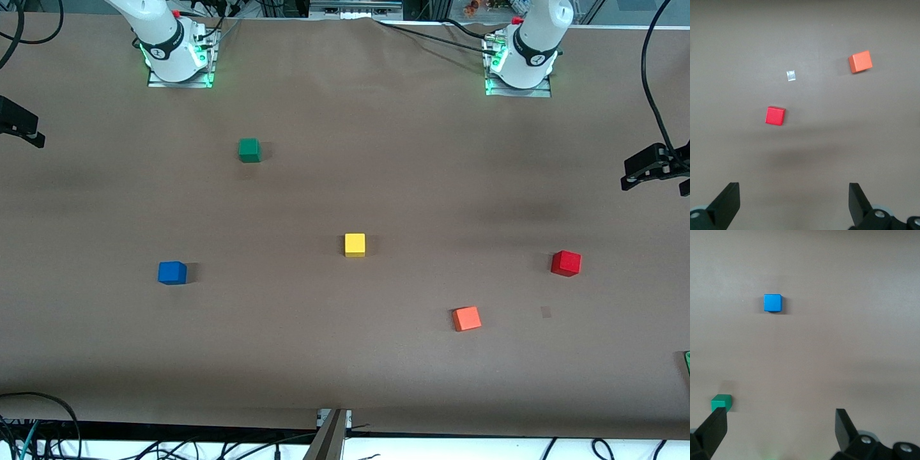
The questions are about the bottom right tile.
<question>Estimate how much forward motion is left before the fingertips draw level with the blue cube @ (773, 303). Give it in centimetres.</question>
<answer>Estimated 39.6 centimetres.</answer>
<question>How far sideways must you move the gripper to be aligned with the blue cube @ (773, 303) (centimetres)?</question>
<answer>Around 5.0 centimetres left.</answer>
